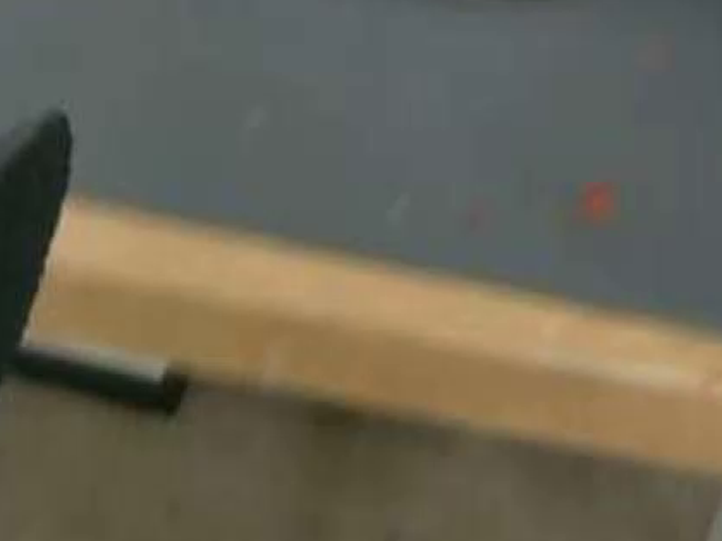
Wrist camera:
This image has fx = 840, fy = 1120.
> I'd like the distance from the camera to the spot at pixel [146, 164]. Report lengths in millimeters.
251 millimeters.
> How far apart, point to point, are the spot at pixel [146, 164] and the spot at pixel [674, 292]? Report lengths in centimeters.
15.3 centimeters.
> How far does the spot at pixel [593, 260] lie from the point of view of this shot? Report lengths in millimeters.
233 millimeters.
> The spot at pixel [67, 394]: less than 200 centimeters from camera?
Yes.
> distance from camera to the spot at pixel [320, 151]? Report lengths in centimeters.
26.1 centimeters.
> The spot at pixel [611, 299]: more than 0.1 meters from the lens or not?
Yes.
